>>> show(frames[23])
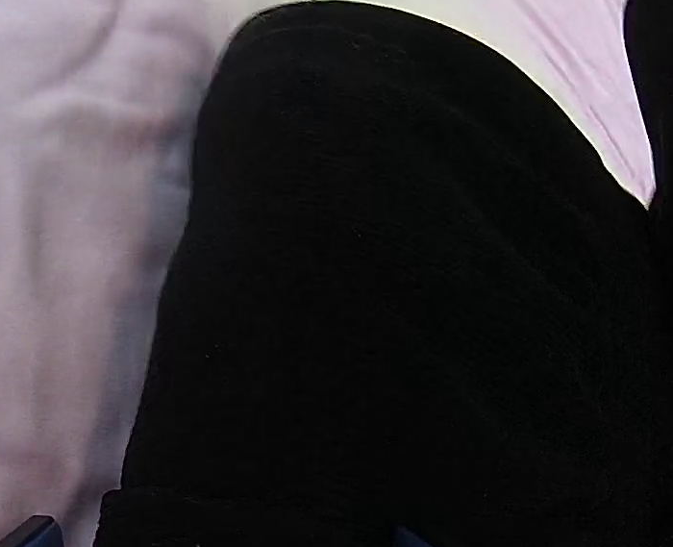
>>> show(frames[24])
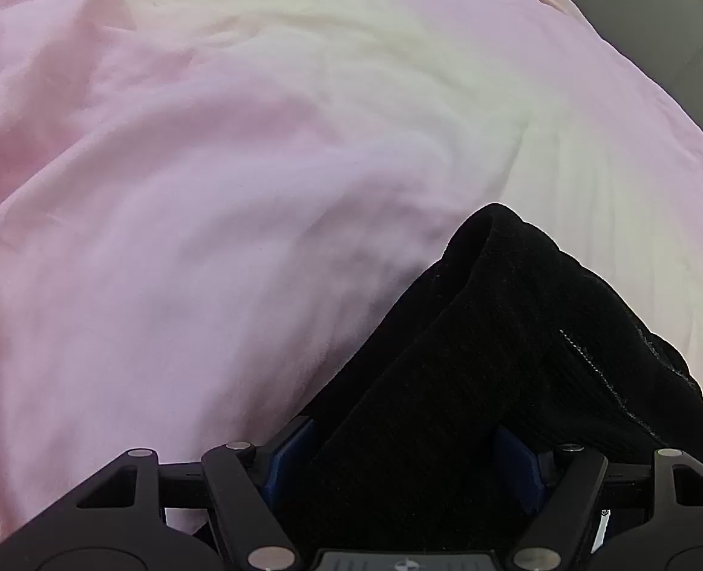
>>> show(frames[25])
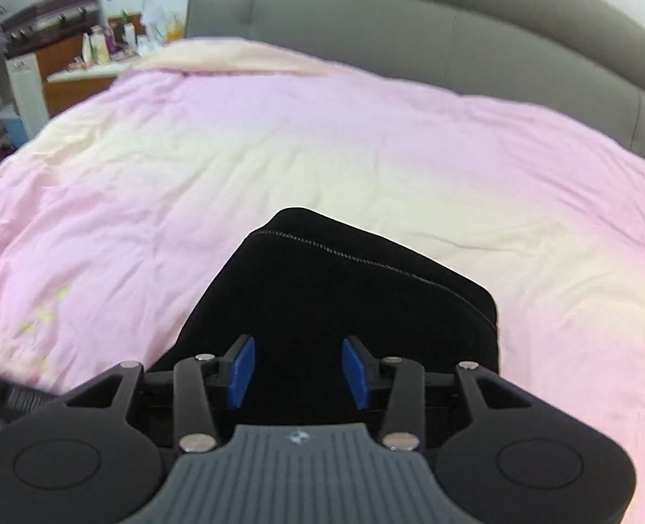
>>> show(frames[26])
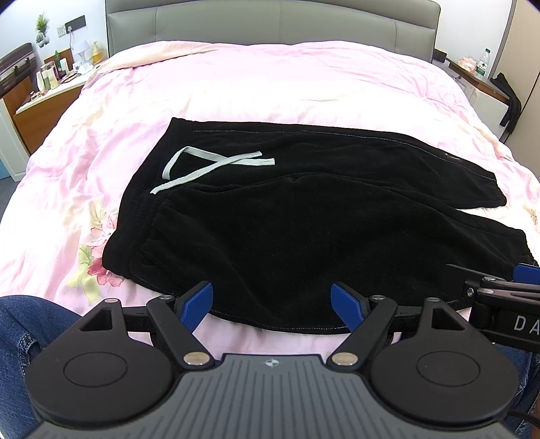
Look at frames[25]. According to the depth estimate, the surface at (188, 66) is 696 mm from the camera.
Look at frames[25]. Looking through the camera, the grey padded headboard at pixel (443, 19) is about 744 mm away.
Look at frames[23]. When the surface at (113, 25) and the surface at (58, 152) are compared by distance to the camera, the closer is the surface at (58, 152).
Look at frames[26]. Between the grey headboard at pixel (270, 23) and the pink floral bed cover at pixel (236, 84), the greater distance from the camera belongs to the grey headboard.
